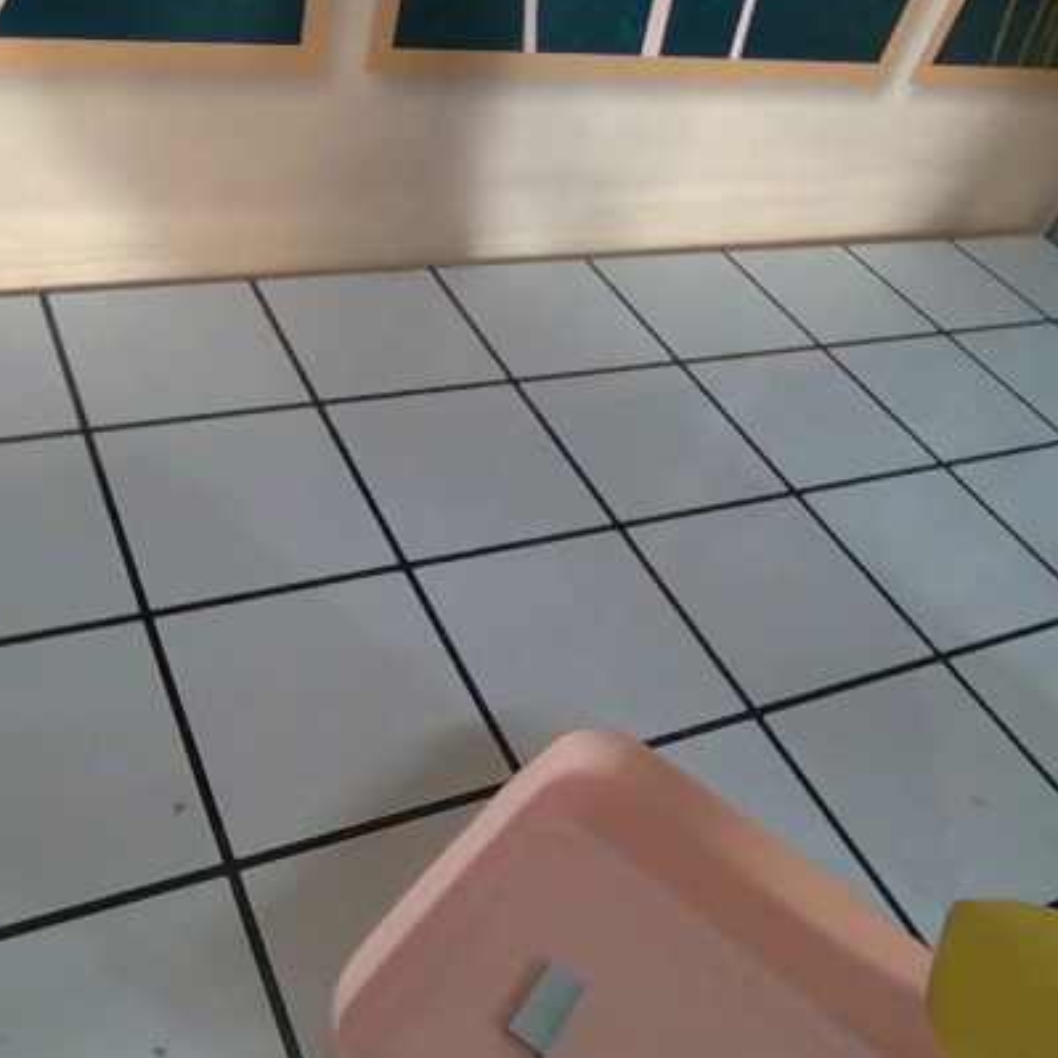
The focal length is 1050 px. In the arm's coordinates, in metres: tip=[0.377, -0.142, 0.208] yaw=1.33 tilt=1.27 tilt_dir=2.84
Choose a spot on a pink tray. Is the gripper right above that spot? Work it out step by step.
Pink tray: at (452, 910)
Going straight down, the gripper lands: below the picture
Gap right in the picture ≈ 0.044 m
Gap up in the picture ≈ 0.107 m
Picture right, in the arm's axes = (cos(yaw), sin(yaw)) = (cos(1.33), sin(1.33)) = (0.238, 0.971)
Picture up, in the arm's axes = (-sin(yaw), cos(yaw)) = (-0.971, 0.238)
Move = gap right × picture right + gap up × picture up = 0.044 × (0.238, 0.971) + 0.107 × (-0.971, 0.238) = (-0.093, 0.068) m
Goal = tip + move = (0.377, -0.142) + (-0.093, 0.068) = (0.284, -0.074) m
Length of the move = √((-0.093)² + 0.068²) = 0.115 m
Lined up (within 0.02 m)? 0.115 ≥ 0.02, so no
